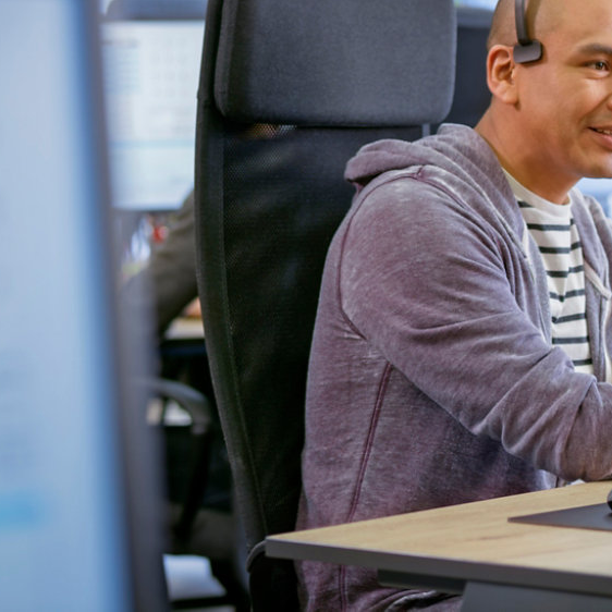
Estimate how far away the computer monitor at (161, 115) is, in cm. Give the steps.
Edges: (154, 0), (154, 211)
Physical size ≈ 39.7 cm
Size in the image = 211 − 0 = 211 px
Focal length ≈ 3070 px
Depth = focal length × physical size / size in the image = 3070 × 39.7 / 211 = 577.6 cm
